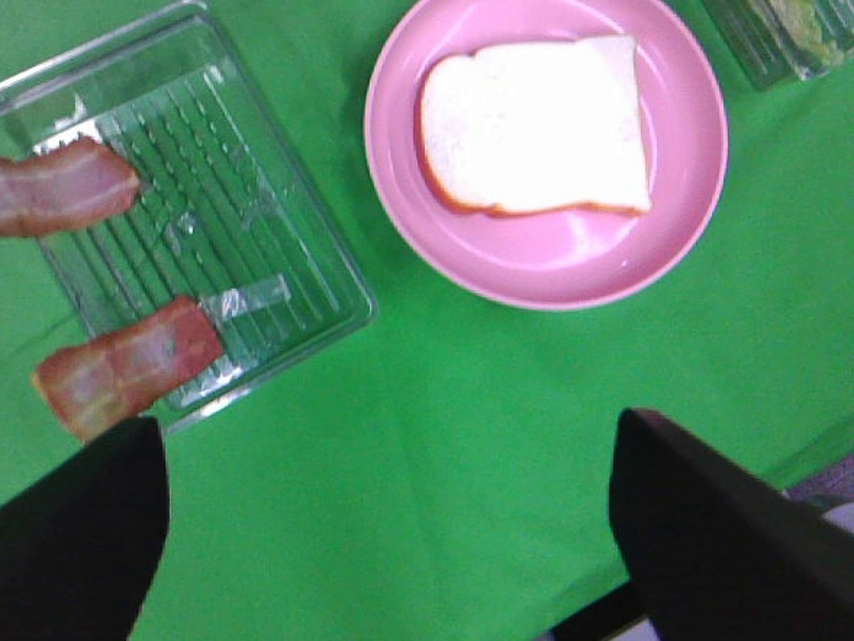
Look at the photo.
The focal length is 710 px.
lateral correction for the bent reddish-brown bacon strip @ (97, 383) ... left
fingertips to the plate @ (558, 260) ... 32.6 centimetres
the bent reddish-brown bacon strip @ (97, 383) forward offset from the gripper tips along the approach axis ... 19.1 centimetres
